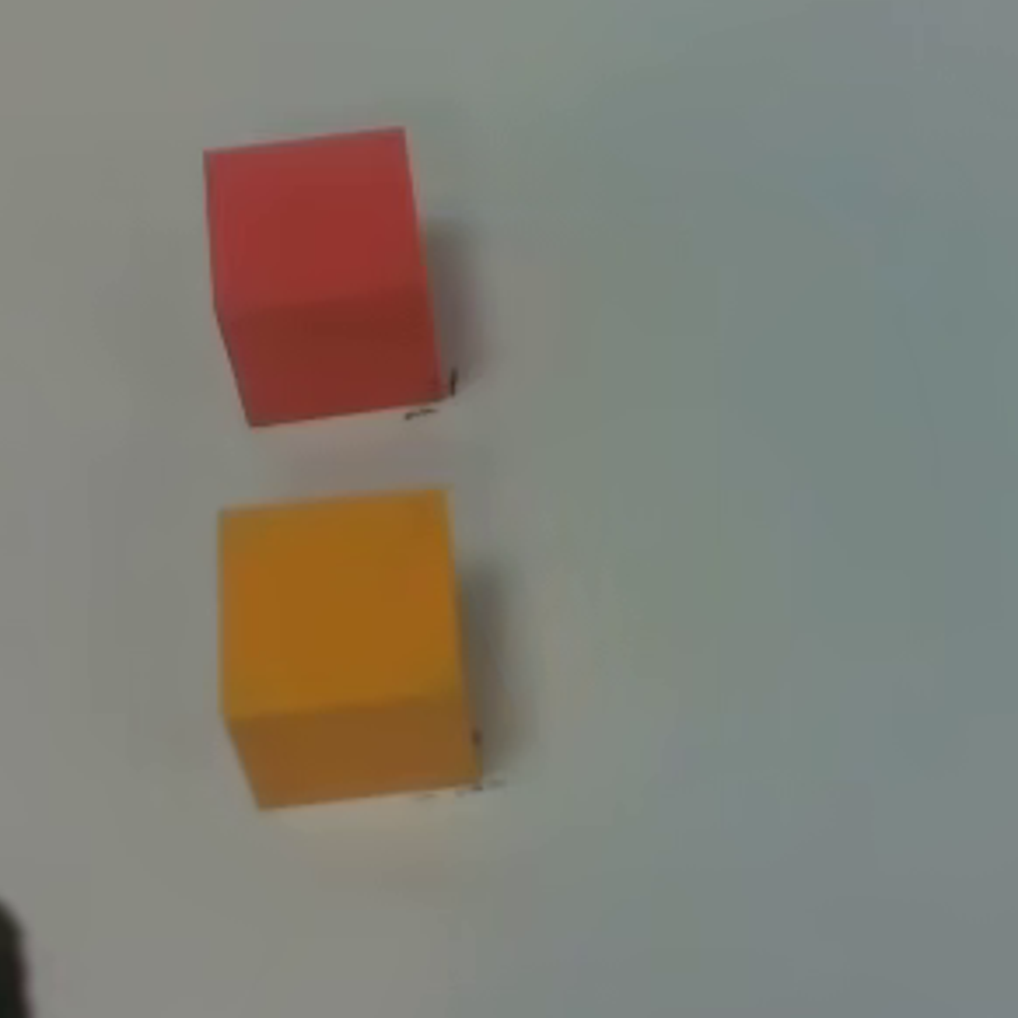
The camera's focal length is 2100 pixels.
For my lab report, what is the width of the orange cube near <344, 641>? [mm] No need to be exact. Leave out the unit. 40
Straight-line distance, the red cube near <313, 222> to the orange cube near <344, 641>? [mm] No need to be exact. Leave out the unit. 91
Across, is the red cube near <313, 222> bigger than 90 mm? no
